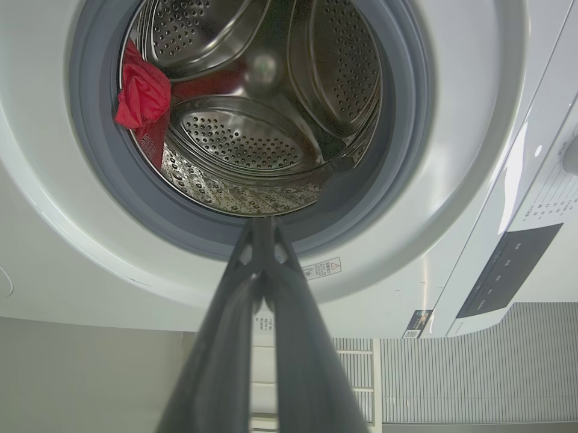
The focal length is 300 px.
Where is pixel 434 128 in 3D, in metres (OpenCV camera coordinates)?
(0.136, -0.083, 0.283)

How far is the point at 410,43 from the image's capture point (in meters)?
0.243

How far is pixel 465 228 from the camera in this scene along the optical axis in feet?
1.085

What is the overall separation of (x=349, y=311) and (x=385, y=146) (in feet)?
0.725

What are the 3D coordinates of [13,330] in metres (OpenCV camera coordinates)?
(-0.530, 0.222, 0.527)

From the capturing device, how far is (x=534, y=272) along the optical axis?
39.7 cm

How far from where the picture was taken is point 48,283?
37.9 cm

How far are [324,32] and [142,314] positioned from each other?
61.5 centimetres

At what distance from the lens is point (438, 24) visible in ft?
0.773

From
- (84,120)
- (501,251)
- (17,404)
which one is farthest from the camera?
(17,404)

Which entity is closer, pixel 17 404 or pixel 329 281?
pixel 329 281

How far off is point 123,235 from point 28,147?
5.41 inches

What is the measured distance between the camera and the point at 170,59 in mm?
614

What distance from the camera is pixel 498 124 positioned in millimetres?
269

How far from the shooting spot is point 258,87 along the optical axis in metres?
0.679

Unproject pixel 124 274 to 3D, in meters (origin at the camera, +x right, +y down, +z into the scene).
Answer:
(-0.212, 0.075, 0.371)

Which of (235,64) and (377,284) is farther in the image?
(235,64)

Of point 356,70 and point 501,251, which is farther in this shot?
point 356,70

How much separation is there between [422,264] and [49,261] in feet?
1.510

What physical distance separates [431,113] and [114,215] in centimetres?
35.7

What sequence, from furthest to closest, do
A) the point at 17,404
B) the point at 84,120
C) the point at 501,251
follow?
1. the point at 17,404
2. the point at 501,251
3. the point at 84,120

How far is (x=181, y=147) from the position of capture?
0.683 meters

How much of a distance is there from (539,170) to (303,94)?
49.7 centimetres
